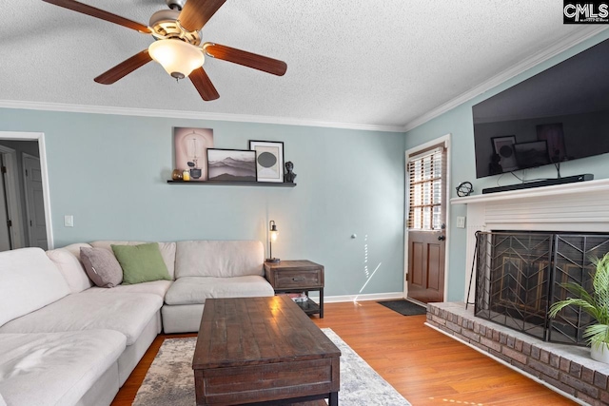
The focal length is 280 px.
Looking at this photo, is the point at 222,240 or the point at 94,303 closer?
the point at 94,303

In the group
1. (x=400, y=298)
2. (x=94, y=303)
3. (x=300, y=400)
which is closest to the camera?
(x=300, y=400)

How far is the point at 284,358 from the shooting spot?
126cm

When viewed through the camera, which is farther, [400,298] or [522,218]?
[400,298]

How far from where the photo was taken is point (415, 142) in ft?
12.6

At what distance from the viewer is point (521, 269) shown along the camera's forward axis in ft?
7.37

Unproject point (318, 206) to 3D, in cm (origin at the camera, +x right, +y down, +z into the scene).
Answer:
(19, 5, 383)

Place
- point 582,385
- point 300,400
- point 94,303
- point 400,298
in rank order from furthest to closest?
point 400,298
point 94,303
point 582,385
point 300,400

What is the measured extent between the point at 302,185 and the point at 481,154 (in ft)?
6.77

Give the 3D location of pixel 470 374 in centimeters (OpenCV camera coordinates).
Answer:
(120, 124, 203)

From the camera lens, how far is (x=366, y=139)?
398 centimetres

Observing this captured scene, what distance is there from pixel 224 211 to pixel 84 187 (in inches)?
63.0

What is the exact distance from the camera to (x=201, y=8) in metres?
1.35

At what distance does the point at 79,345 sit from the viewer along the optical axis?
144cm

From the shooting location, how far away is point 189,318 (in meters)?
2.66

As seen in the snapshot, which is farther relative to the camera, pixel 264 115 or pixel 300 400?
pixel 264 115

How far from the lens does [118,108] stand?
3307 mm

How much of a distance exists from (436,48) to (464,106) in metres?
1.14

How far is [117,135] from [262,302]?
2.74 metres

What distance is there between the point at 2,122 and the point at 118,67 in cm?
246

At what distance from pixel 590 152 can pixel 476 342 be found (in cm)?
167

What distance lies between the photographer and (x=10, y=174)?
411 centimetres

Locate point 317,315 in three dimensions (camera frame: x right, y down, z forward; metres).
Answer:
(0.15, 1.31, 3.27)
